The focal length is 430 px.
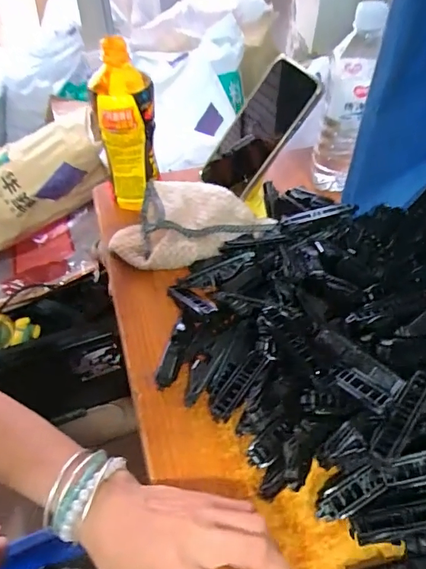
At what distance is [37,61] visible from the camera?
46.00 inches

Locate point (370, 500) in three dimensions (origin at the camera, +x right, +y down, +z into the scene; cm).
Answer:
(11.1, 15.2, 30.9)

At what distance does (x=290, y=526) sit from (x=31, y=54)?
135.7cm

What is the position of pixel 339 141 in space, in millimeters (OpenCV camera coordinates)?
(156, -177, 524)

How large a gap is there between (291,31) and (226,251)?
1461 mm

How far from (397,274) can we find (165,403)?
0.24 meters

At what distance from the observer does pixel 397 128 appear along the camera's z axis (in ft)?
1.59

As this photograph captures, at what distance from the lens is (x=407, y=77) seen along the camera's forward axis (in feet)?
1.43

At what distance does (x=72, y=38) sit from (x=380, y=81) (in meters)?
0.99

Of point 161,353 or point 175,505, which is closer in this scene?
point 175,505

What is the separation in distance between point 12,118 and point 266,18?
791 millimetres

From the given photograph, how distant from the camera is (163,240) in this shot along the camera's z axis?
471 mm

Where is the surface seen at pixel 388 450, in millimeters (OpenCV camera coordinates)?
(119, 111, 294)

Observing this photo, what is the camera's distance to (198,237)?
476 mm

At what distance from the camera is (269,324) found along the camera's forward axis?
350mm

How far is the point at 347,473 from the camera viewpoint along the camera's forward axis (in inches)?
12.51

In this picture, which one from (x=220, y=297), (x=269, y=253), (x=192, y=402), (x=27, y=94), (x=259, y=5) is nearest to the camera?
(x=192, y=402)

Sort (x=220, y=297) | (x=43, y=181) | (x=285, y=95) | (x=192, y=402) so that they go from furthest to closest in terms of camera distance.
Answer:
(x=285, y=95) > (x=43, y=181) > (x=220, y=297) > (x=192, y=402)

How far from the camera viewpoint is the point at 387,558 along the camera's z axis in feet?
0.98

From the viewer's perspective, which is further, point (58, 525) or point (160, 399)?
point (160, 399)

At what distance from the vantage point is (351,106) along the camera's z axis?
48.0 centimetres

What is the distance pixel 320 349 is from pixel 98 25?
1.06 m
